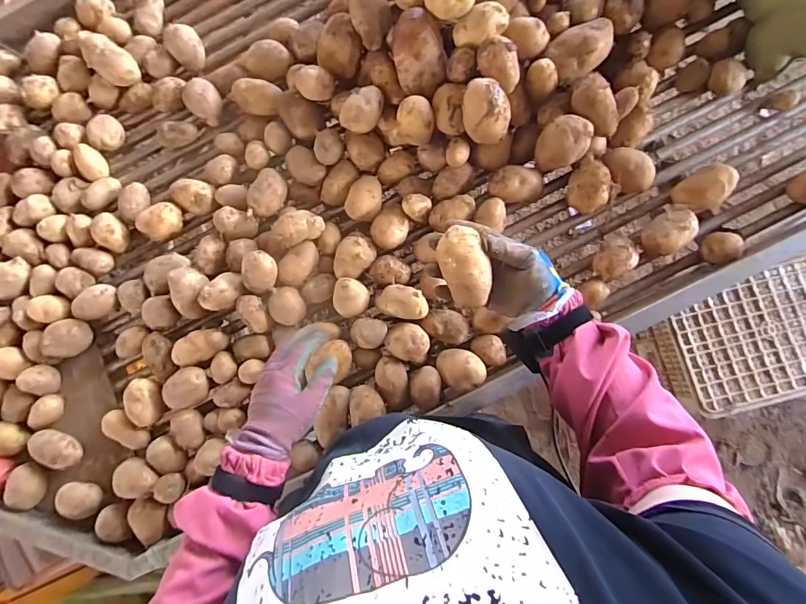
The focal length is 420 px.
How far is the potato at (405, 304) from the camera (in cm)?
62.9
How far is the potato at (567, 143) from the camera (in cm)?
62.4
